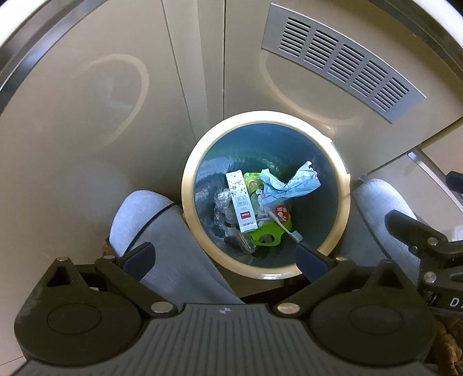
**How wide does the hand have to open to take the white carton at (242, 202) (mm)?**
About 39 mm

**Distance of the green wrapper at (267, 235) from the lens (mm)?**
About 472 mm

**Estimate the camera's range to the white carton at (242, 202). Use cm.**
About 48.9 cm

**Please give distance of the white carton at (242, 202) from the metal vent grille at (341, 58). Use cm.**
About 35.7 cm

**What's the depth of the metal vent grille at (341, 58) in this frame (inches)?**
About 8.4 in

